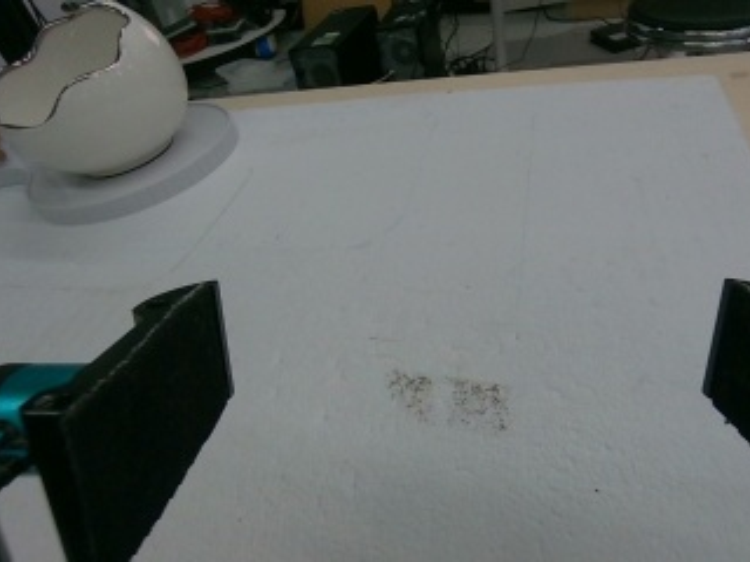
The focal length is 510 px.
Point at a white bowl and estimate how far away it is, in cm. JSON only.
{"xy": [90, 99], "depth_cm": 32.8}
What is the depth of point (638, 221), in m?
0.263
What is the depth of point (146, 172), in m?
0.380
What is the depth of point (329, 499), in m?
0.183
